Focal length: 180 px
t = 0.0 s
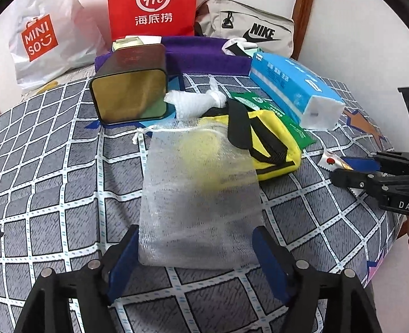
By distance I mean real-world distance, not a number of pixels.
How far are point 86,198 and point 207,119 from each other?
120 mm
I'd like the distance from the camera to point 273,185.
148 mm
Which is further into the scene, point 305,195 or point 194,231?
Point 305,195
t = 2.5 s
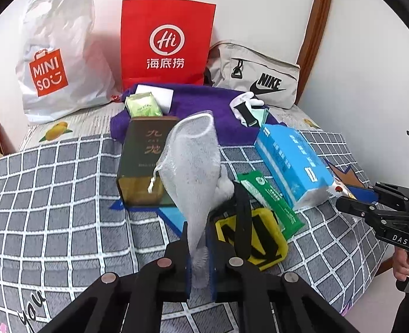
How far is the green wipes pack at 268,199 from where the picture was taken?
255 mm
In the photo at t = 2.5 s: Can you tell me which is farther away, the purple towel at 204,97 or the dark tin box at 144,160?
The purple towel
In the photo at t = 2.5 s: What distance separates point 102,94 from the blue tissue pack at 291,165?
427 mm
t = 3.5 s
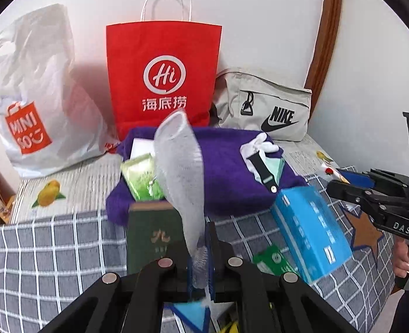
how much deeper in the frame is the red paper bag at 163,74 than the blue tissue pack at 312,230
105 mm
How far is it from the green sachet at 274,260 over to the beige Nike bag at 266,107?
365 mm
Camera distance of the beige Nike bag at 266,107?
435 mm
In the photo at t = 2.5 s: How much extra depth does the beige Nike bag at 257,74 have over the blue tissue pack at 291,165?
224 mm
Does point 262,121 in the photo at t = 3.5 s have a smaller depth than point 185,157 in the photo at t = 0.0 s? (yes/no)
No
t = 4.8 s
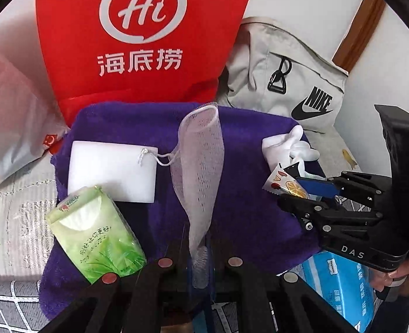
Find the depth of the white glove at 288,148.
216 mm
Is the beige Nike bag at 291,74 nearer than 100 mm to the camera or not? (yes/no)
No
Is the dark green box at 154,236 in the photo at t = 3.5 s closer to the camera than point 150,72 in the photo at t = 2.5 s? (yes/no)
Yes
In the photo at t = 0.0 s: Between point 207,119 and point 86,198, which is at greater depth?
Point 207,119
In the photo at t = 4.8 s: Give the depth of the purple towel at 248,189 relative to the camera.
213 mm
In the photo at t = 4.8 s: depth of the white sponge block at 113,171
135 mm
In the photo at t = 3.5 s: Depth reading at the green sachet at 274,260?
231 mm
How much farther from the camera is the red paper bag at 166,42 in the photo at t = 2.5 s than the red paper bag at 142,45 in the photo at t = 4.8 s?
209 mm
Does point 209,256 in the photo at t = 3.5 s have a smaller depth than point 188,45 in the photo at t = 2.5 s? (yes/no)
Yes
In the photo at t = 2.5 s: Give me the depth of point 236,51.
449 mm
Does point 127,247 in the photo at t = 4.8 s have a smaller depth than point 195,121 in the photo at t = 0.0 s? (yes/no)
Yes
